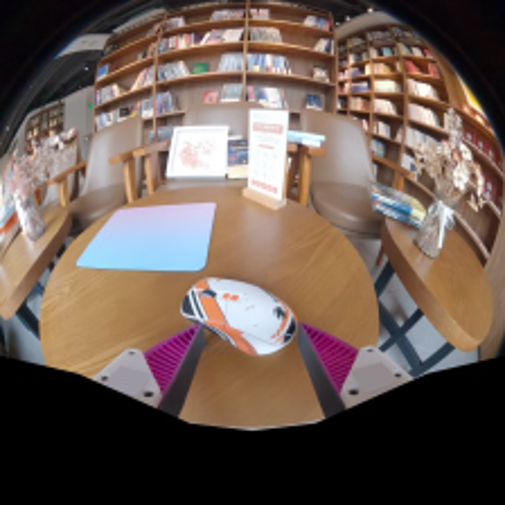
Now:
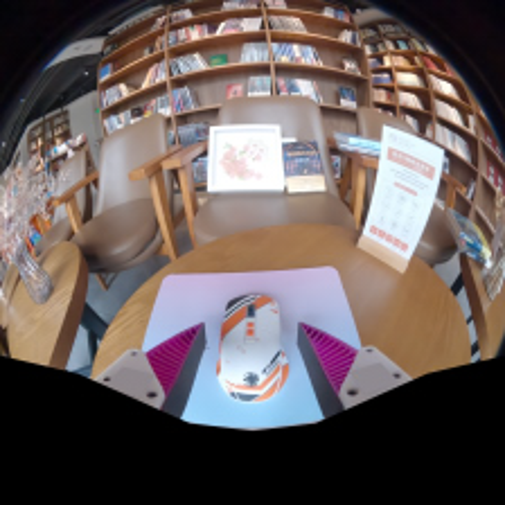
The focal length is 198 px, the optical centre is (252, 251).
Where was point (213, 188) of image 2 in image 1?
[171, 174]
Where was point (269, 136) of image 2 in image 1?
[219, 134]
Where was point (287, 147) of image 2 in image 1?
[232, 143]
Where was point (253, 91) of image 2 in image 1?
[225, 97]
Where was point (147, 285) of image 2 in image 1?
[106, 215]
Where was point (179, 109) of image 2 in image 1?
[160, 111]
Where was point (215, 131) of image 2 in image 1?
[178, 131]
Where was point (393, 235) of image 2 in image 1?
[265, 183]
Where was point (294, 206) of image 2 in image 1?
[228, 186]
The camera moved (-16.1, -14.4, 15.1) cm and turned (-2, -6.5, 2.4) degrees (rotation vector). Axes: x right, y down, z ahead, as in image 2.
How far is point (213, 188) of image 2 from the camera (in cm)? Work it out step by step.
Same point in image 1: (171, 174)
Lens distortion: too large to triangulate
Depth ≈ 70.6 cm
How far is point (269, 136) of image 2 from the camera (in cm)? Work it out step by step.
Same point in image 1: (219, 134)
Lens distortion: too large to triangulate
Depth ≈ 68.7 cm
